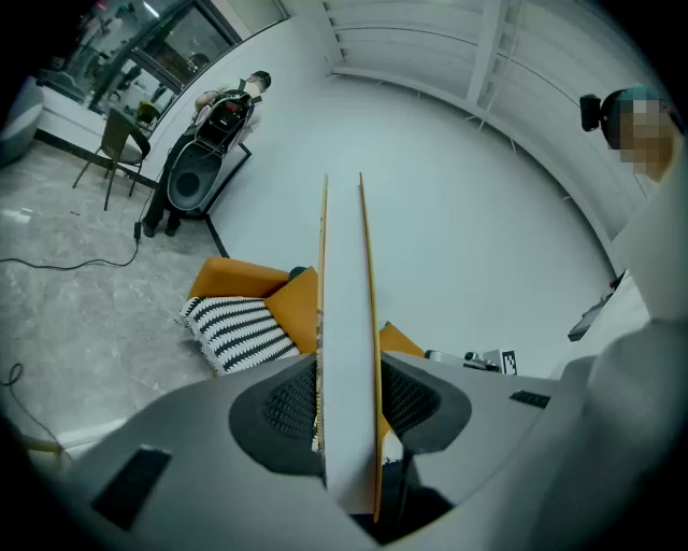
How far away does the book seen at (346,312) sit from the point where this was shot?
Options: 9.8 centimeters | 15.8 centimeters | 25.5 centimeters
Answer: 9.8 centimeters
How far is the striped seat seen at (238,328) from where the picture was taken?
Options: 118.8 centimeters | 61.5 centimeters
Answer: 61.5 centimeters
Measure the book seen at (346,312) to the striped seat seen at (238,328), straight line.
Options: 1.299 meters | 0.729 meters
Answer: 0.729 meters
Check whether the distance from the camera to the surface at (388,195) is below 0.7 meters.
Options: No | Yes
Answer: No
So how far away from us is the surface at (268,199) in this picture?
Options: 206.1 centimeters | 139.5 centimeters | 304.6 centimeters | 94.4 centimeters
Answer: 139.5 centimeters
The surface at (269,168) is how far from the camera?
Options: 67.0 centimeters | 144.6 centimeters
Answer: 144.6 centimeters
